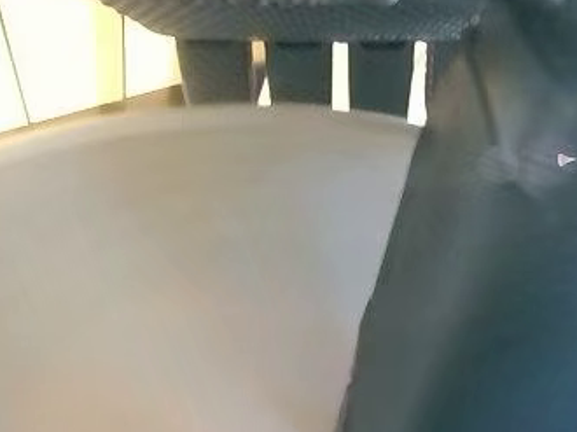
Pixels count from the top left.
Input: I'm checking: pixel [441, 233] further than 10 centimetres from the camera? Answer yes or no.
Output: No.
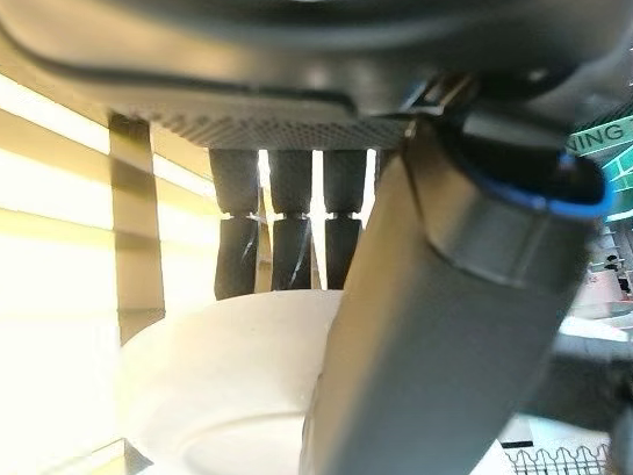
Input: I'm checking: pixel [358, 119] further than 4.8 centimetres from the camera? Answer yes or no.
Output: Yes.
